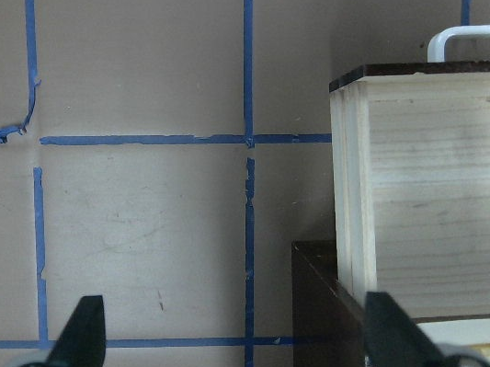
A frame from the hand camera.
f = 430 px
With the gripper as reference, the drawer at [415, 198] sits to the right.
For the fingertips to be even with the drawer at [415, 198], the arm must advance 21.5 centimetres.
